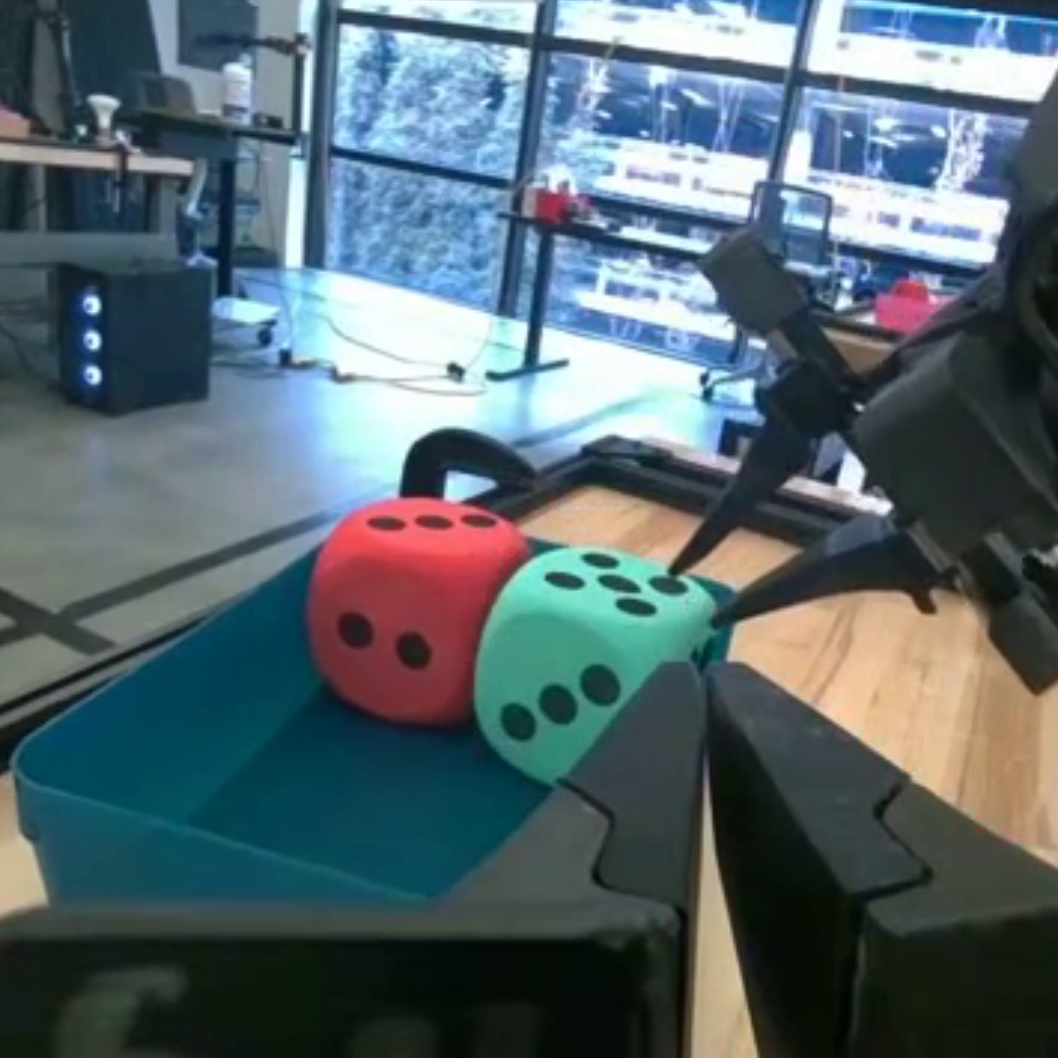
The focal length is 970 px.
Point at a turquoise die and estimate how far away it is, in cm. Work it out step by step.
Pixel: (591, 657)
Opposite edges: (479, 730), (663, 564)
Span in pixels = sqrt((663 - 479)^2 + (730 - 564)^2) = 248 px
Real span ≈ 10.6 cm
Depth = focal length * real span / span in pixels = 970 * 10.6 / 248 = 41.5 cm
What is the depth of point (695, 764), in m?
0.079
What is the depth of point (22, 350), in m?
3.638
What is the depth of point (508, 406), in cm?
409.7
